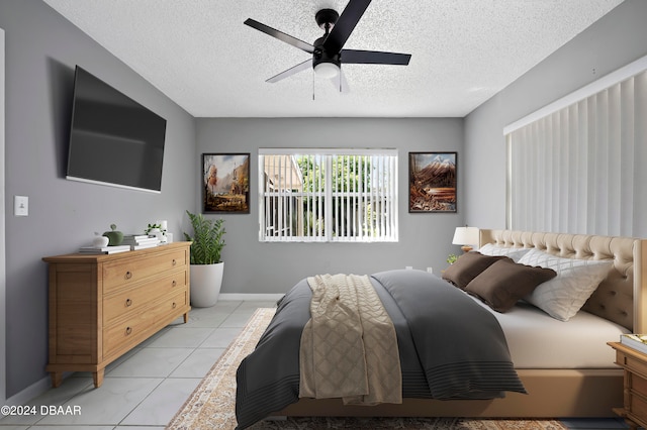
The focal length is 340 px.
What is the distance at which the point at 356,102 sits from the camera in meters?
4.32

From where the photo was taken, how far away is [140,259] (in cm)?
285

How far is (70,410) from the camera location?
2.11 meters

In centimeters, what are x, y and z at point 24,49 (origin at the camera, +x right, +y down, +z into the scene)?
(-197, -109, 221)

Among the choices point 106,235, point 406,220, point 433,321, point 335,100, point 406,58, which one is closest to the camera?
point 433,321

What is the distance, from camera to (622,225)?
227 centimetres

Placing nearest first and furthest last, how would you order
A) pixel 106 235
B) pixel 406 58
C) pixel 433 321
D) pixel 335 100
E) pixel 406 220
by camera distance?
pixel 433 321
pixel 406 58
pixel 106 235
pixel 335 100
pixel 406 220

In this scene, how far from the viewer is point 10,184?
2.13 metres

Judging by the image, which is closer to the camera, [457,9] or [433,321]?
[433,321]

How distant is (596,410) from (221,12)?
3.52 meters

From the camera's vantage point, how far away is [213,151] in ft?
16.5

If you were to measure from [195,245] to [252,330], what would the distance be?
1652mm

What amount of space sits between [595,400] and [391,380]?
4.08ft

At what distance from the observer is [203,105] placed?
4.48 metres

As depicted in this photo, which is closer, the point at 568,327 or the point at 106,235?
the point at 568,327

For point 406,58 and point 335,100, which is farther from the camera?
point 335,100

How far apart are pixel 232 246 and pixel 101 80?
2.73 metres

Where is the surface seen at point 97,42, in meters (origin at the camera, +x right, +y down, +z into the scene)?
(-1.95, -1.48, 2.89)

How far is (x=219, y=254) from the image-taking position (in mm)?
4754

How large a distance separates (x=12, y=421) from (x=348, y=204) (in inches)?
158

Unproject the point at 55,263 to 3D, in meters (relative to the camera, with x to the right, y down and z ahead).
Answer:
(-1.86, 0.34, 2.33)

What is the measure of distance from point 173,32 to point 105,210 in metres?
1.64

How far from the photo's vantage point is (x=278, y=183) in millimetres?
5043
